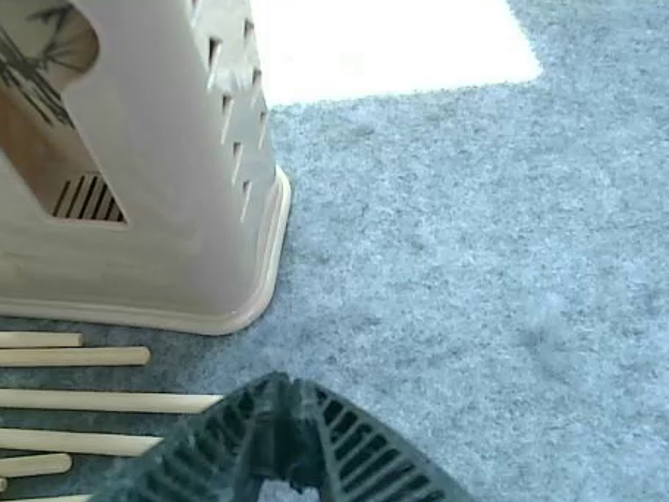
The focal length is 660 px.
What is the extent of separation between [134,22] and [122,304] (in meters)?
0.114

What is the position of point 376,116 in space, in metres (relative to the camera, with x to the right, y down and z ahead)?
(0.017, -0.053, 0.264)

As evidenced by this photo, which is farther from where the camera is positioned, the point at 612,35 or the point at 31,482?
the point at 612,35

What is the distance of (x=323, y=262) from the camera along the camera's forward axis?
0.227 m

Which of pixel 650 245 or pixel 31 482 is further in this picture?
pixel 650 245

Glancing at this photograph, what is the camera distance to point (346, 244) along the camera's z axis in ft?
0.757

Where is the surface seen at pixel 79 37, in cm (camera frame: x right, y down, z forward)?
(-4.6, -3.8, 12.0)

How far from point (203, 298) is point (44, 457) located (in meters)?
0.064

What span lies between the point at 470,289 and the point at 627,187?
0.074m

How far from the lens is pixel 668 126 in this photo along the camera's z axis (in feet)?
0.839

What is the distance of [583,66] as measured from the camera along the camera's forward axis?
27.6cm

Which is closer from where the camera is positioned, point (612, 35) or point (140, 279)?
point (140, 279)

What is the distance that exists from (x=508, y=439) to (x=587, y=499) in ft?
0.084

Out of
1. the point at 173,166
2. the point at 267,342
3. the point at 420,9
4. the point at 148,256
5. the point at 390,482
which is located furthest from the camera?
the point at 420,9

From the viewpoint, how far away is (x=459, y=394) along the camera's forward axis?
19.9cm

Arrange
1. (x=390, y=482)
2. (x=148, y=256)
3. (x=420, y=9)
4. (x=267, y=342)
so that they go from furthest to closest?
(x=420, y=9), (x=267, y=342), (x=148, y=256), (x=390, y=482)

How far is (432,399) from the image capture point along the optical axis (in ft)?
0.651

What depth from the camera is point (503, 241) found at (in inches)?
9.01

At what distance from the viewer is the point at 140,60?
12.3 cm

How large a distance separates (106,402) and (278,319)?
5.8 centimetres

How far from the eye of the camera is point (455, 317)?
21.3 cm

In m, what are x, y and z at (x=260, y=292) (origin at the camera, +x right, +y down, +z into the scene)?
(-0.024, 0.014, 0.214)
